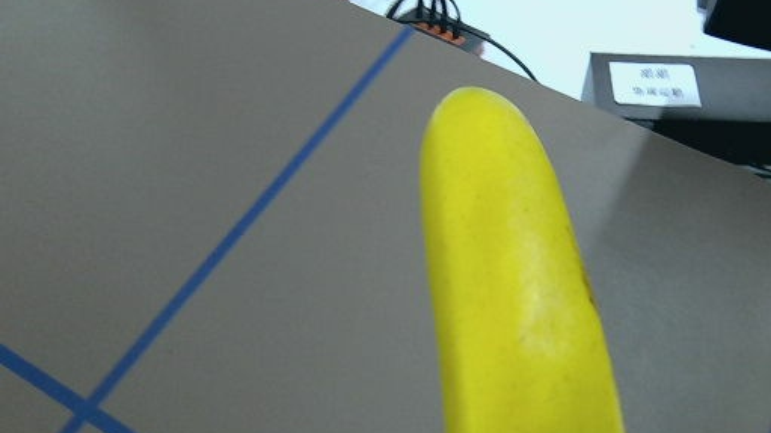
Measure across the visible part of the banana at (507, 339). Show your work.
True size ≈ 3.3 cm
Edge pixels: (438, 346), (602, 331)
Apparent size = √((602 − 438)² + (346 − 331)²) = 165 px
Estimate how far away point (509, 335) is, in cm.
13.2
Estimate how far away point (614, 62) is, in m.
0.666
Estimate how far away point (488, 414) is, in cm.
12.7
